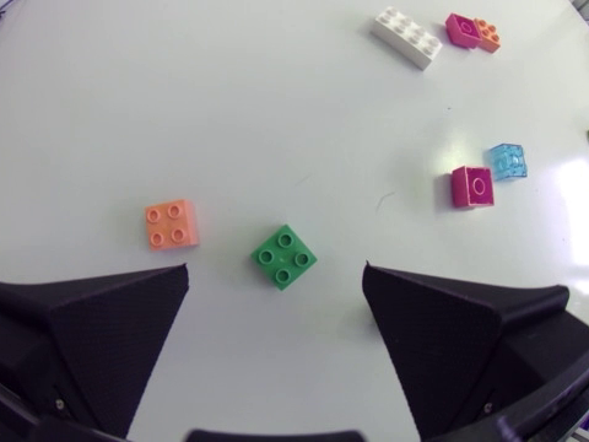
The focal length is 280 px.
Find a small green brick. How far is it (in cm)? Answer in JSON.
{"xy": [284, 257], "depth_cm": 17.4}
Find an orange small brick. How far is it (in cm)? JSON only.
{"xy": [169, 216], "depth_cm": 17.5}
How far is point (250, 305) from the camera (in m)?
0.189
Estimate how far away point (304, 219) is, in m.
0.196
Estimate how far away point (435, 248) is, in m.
0.191
